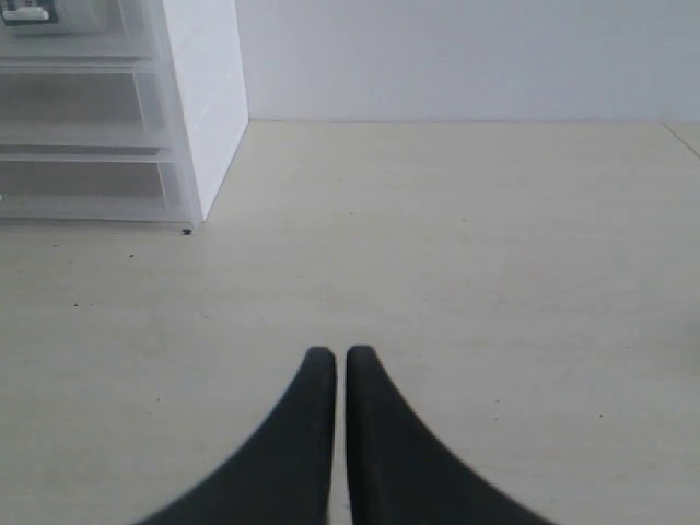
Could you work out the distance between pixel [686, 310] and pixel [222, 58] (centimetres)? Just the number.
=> 46.2
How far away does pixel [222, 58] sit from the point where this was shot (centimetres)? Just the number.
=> 54.2
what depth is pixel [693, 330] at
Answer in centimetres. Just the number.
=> 37.6
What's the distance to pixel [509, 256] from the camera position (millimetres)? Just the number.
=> 448
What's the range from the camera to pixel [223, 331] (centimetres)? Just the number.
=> 37.7
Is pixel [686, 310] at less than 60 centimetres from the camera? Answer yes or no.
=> Yes.
